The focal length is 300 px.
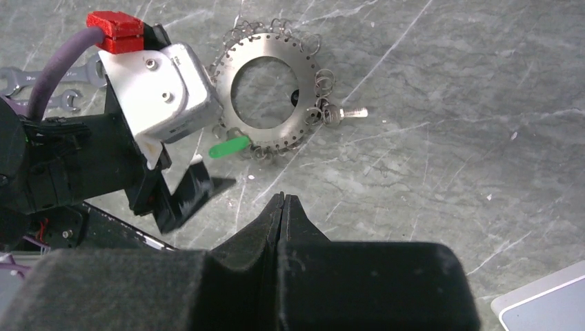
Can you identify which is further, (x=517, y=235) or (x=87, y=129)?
(x=517, y=235)

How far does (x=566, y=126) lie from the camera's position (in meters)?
0.290

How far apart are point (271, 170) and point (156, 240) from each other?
19.9 centimetres

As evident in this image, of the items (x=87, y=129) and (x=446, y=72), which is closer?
(x=87, y=129)

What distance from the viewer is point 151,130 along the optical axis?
15.6 centimetres

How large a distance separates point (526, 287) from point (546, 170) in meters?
0.121

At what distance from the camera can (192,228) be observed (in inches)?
15.78

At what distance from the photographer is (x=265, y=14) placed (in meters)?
0.359

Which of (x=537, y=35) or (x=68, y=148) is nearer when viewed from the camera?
(x=68, y=148)

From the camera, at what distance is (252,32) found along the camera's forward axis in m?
0.365

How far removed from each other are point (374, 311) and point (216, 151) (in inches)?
13.88

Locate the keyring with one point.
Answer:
(270, 45)

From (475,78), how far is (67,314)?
0.362 meters

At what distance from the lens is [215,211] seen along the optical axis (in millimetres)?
390

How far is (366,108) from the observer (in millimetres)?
336

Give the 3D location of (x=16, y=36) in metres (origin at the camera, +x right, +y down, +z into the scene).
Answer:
(-0.434, -0.198, 0.459)

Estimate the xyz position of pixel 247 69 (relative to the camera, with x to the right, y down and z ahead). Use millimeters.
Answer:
(-62, -116, 369)

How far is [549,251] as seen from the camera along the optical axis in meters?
0.300
